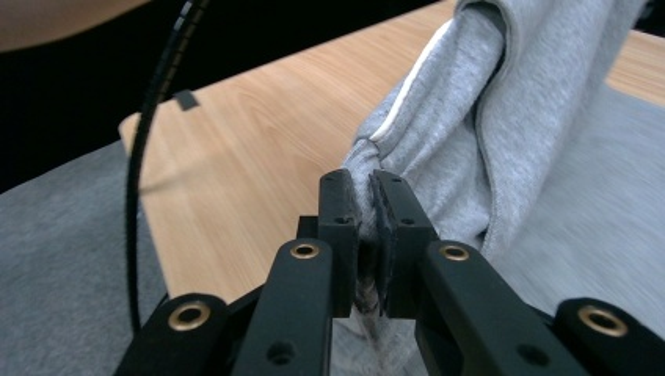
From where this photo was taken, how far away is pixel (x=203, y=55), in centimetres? 123.0 cm
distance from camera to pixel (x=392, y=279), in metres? 0.080 m
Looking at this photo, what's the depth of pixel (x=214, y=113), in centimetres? 38.8 cm
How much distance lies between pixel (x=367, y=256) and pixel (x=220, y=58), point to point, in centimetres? 135.0 cm
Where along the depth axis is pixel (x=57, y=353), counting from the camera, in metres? 0.834 m
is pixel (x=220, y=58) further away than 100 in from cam No
